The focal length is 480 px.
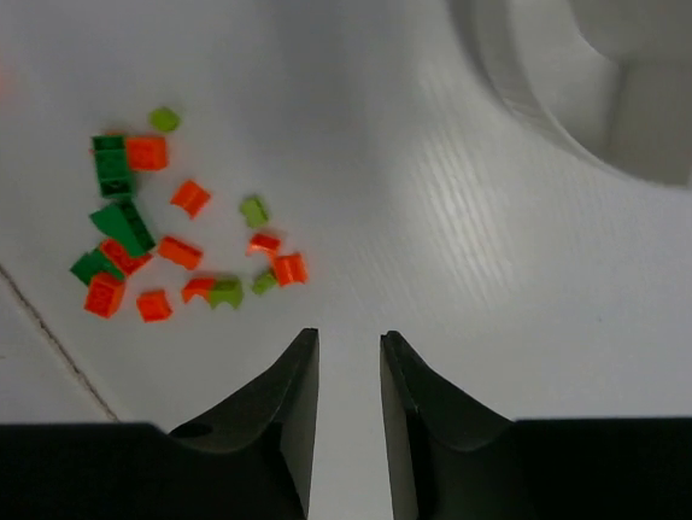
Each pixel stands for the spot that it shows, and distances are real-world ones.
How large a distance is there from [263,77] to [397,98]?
69 mm

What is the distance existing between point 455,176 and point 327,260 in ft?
0.28

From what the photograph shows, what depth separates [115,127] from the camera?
26.0 centimetres

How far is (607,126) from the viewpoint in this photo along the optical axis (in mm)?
231

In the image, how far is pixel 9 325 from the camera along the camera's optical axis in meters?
0.31

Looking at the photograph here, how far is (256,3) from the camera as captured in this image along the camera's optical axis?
0.23 metres

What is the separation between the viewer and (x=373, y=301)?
0.938 ft

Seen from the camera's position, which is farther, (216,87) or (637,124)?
(216,87)

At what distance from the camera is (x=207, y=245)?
0.28 metres

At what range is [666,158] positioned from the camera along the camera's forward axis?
16.6 centimetres

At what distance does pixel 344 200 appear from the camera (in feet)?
0.87

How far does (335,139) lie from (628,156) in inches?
5.41

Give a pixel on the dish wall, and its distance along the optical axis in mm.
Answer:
(529, 97), 165 mm

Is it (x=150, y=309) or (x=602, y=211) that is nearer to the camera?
(x=602, y=211)

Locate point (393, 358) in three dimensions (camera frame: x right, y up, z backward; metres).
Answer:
(0.012, -0.024, -0.116)

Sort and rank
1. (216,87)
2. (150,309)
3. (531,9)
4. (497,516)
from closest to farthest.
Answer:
(497,516), (531,9), (216,87), (150,309)

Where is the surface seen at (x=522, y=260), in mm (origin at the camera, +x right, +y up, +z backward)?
(101, 0, -269)

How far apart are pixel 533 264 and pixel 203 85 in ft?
0.67
